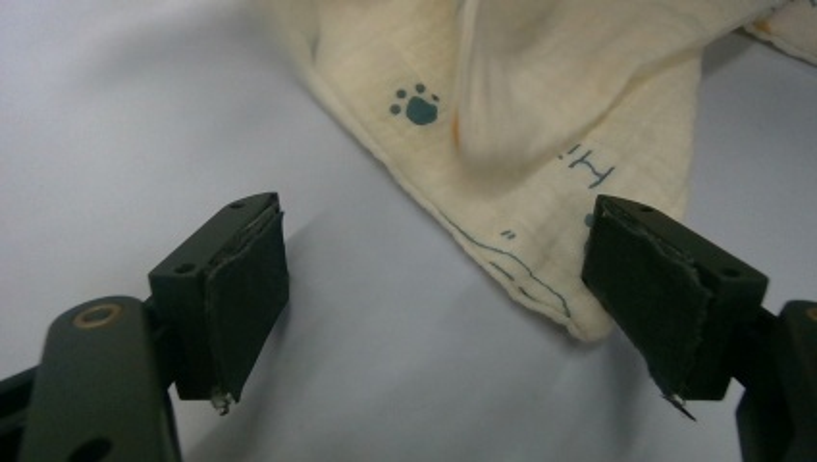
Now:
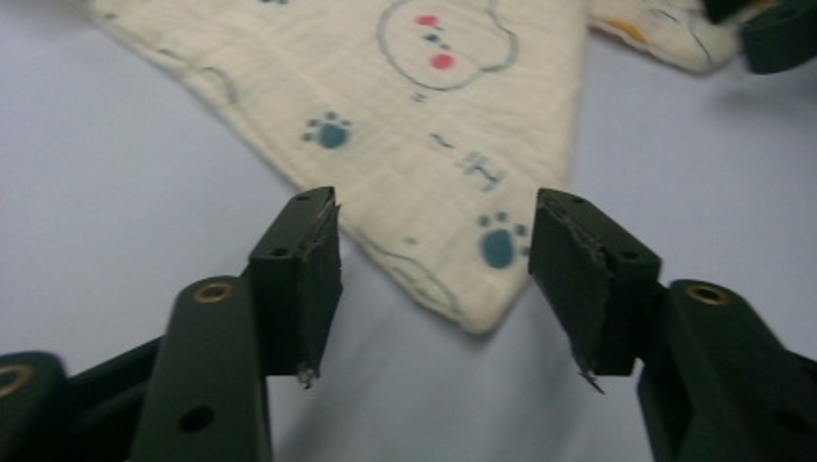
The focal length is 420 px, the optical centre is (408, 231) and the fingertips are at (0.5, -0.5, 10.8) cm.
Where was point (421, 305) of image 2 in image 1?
[521, 304]
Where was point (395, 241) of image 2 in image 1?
[491, 233]
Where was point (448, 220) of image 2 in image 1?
[549, 215]
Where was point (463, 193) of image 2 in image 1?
[565, 187]
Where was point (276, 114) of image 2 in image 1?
[360, 78]
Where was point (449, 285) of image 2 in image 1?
[555, 286]
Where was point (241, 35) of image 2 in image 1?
out of view
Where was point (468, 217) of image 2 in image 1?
[572, 214]
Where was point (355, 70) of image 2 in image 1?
[446, 38]
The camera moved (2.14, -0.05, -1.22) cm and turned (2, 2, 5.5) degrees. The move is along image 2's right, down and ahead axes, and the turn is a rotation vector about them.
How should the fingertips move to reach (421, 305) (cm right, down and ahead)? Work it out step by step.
Match in image 1: (521, 304)
Lens distortion: small
Without the rotation = (521, 304) rotated by (-2, -2, -5.5) degrees = (513, 308)
Disparity in x = 513 - 421 = 92 px
Pixels from centre = 513 - 408 = 105 px
Depth = (focal length * move right - pixels from centre * move ahead) / disparity = (420 * 2.14 - 105 * (-1.22)) / 92 = (898.8 - (-128.1)) / 92 = 1026.9 / 92 = 11.2 cm
Right of the camera = (x - centre x) * depth / focal length = (421 - 408) * 11.2 / 420 = 0.3 cm
Down from the camera = (y - centre y) * depth / focal length = (305 - 231) * 11.2 / 420 = 2.0 cm
Offset = (right, down, depth) - fingertips = (0.3, 2.0, 11.2) - (0.5, -0.5, 10.8) = (-0.2, 2.5, 0.4) cm
Is that point where the fingertips would close? no
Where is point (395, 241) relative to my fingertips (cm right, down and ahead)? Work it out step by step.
Match in image 1: (491, 233)
Lens distortion: small
Without the rotation = (491, 233) rotated by (-2, -2, -5.5) degrees = (476, 240)
Disparity in x = 476 - 395 = 81 px
Pixels from centre = 476 - 408 = 68 px
Depth = (focal length * move right - pixels from centre * move ahead) / disparity = (420 * 2.14 - 68 * (-1.22)) / 81 = (898.8 - (-82.96)) / 81 = 981.76 / 81 = 12.1 cm
Right of the camera = (x - centre x) * depth / focal length = (395 - 408) * 12.1 / 420 = -0.4 cm
Down from the camera = (y - centre y) * depth / focal length = (241 - 231) * 12.1 / 420 = 0.3 cm
Offset = (right, down, depth) - fingertips = (-0.4, 0.3, 12.1) - (0.5, -0.5, 10.8) = (-0.9, 0.8, 1.3) cm
Is that point where the fingertips would close? maybe
